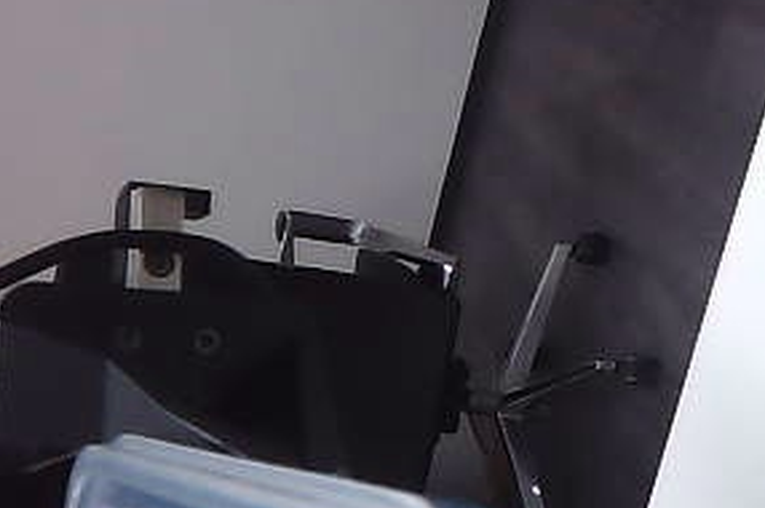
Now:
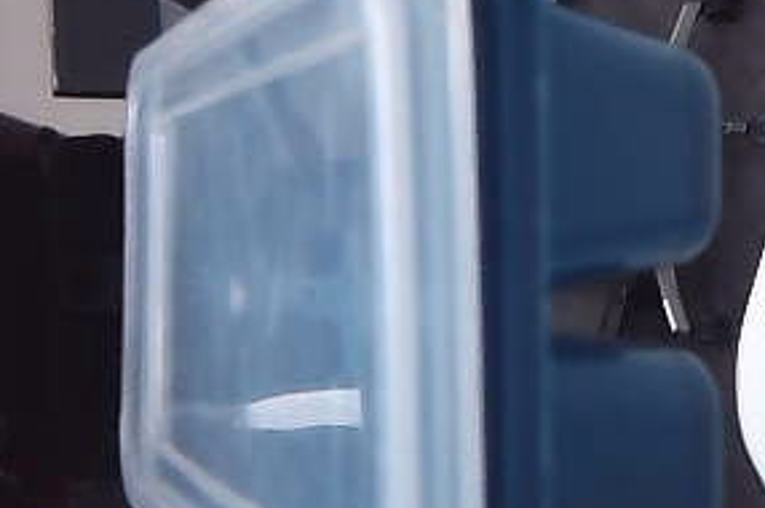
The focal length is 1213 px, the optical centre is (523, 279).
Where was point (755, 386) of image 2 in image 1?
out of view
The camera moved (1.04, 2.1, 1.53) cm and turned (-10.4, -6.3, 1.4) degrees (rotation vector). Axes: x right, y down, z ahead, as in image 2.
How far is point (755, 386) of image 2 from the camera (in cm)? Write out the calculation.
Match in image 1: out of view, so can't triangulate
Depth by eye ≈ 51.5 cm
